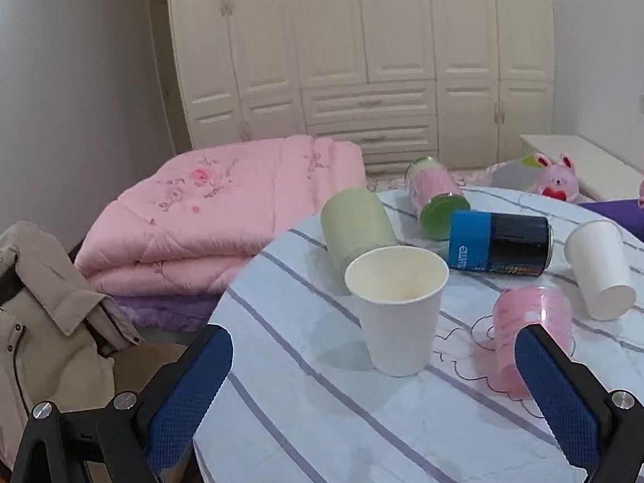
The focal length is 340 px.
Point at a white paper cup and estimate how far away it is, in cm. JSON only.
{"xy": [400, 307], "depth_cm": 21.4}
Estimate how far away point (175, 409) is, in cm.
6.8
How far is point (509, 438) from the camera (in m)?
0.193
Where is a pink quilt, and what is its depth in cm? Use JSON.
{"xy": [223, 213], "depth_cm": 89.6}
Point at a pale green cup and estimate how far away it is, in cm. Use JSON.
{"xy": [357, 232], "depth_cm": 34.3}
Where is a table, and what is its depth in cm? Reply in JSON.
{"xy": [379, 475], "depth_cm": 18.1}
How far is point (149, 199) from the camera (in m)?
0.953
